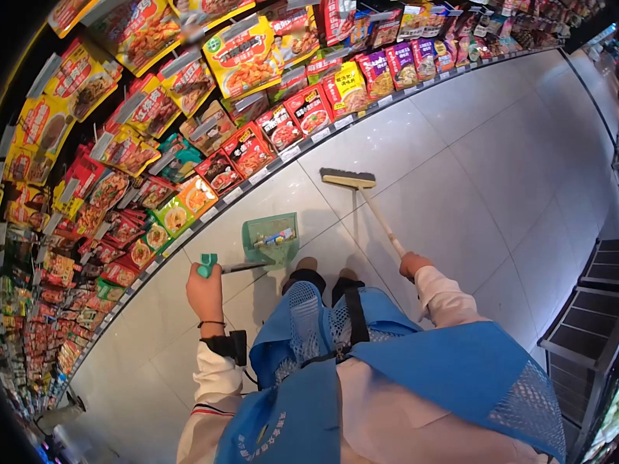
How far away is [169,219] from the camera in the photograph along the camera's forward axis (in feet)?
3.33

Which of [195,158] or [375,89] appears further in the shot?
[375,89]

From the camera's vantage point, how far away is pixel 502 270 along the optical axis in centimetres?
109.6

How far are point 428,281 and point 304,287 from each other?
266 mm

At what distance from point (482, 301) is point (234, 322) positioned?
1450 mm

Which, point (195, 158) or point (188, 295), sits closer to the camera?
point (188, 295)

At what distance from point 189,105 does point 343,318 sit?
69.5 cm

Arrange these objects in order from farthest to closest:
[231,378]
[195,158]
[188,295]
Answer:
[195,158]
[188,295]
[231,378]

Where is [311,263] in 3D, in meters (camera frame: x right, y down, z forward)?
(0.007, 0.153, 1.138)

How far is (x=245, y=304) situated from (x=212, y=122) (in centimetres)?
87.6

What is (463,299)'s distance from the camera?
1.046 feet

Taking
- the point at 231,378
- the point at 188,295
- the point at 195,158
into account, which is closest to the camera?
the point at 231,378

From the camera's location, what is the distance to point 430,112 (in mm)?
1177

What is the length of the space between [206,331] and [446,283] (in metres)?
0.43

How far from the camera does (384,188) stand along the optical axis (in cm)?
115.2

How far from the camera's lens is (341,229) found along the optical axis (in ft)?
3.81

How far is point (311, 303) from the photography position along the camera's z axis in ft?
1.62

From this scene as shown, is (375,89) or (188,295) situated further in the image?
(375,89)

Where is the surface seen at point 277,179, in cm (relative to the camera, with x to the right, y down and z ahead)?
(-16.9, -27.0, 121.4)

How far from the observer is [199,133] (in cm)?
66.5

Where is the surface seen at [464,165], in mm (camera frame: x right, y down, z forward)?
(872, -390, 1111)

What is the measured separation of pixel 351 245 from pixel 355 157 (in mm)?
457

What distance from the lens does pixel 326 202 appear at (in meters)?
1.19
